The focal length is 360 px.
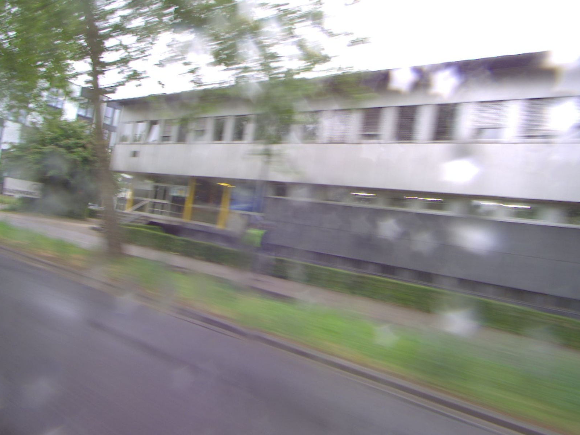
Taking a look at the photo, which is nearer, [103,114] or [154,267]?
[154,267]

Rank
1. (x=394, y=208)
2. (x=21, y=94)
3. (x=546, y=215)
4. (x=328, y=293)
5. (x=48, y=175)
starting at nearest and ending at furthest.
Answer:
(x=328, y=293), (x=546, y=215), (x=394, y=208), (x=21, y=94), (x=48, y=175)

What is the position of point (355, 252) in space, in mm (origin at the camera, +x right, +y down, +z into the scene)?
(2925, 1523, 16061)

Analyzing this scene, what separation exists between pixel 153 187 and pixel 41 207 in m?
10.9

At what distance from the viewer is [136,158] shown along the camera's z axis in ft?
79.7

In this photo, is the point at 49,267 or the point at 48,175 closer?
the point at 49,267

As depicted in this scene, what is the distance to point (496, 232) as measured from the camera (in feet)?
44.0

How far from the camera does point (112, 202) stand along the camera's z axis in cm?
842

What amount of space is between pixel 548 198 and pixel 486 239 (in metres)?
2.29

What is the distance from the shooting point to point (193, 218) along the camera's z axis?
22.3 m

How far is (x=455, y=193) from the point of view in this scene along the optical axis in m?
13.8

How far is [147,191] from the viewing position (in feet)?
81.4

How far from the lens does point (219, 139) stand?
2315 cm

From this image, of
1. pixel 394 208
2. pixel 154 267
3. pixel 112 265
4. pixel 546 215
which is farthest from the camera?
pixel 394 208

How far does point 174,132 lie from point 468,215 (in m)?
17.2

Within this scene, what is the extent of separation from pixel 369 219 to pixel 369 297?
6.03m

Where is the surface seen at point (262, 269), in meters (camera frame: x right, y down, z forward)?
(-0.86, 1.54, 10.92)

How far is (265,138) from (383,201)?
9.26 m

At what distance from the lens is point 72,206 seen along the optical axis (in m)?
29.2

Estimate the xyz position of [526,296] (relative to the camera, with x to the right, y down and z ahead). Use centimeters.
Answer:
(830, 268, 1283)

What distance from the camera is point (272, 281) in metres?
10.7

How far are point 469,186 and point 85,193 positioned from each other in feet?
95.8
